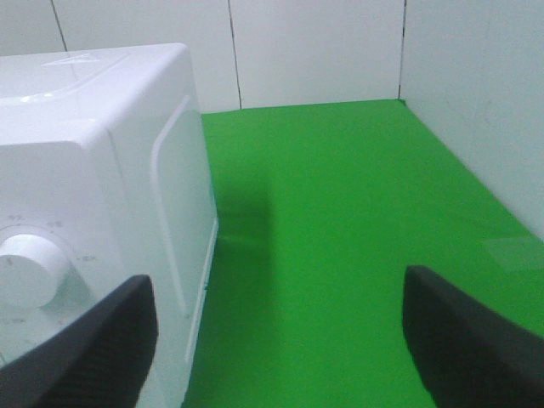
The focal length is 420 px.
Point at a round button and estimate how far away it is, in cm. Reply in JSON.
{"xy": [35, 267], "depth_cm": 21.5}
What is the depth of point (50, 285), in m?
0.223
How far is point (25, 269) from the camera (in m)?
0.216
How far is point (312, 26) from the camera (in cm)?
82.7
